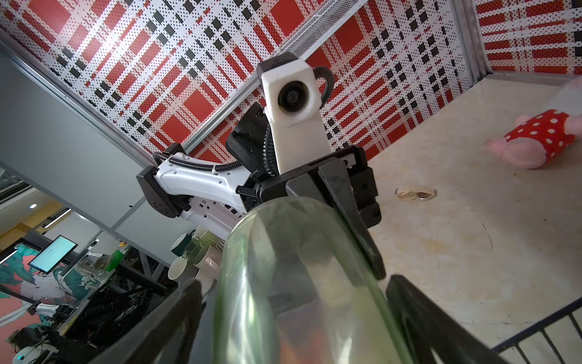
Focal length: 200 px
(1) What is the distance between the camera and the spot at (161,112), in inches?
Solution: 25.3 inches
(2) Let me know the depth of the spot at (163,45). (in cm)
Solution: 56.7 centimetres
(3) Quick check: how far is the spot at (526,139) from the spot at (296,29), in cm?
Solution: 55.9 centimetres
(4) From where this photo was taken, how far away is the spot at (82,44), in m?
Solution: 0.552 metres
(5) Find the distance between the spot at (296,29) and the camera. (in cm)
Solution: 57.4 centimetres
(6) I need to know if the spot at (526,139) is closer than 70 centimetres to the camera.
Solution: yes
